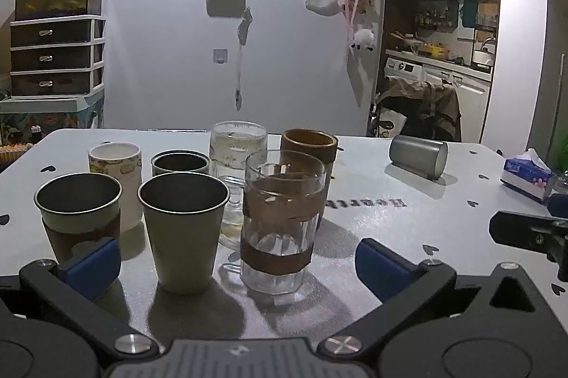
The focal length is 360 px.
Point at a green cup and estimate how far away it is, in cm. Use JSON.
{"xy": [187, 243], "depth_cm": 29.9}
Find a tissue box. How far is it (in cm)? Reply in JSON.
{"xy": [520, 174], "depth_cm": 57.1}
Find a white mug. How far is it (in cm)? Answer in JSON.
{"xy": [118, 159], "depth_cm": 38.3}
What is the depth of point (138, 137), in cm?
76.3
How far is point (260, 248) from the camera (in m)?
0.323
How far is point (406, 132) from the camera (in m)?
1.440
